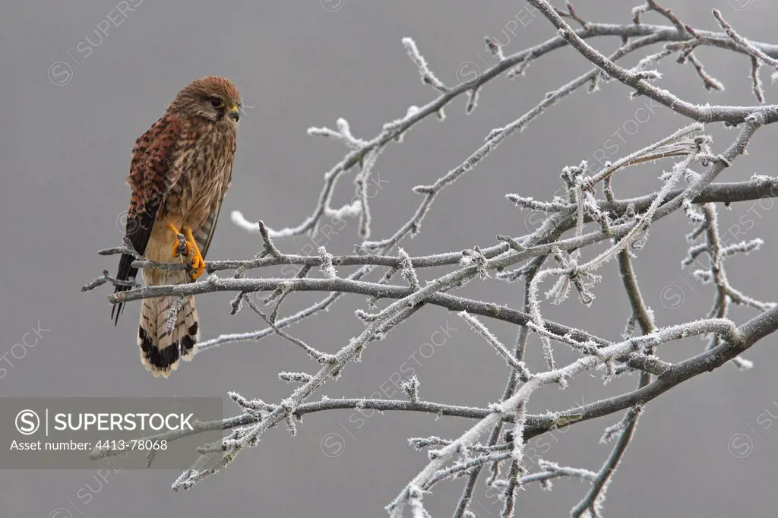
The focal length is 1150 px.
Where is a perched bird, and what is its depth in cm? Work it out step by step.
Location: (179, 211)
Opposite edges: (156, 377), (202, 77)
Apparent size = √((202 − 156)² + (377 − 77)²) = 304 px
True size ≈ 31.0 cm
Distance from the camera = focal length × true size / apparent size = 1150 × 31.0 / 304 = 117.3 cm
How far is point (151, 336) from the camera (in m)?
1.17
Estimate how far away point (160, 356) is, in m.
1.17
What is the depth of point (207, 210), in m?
1.22
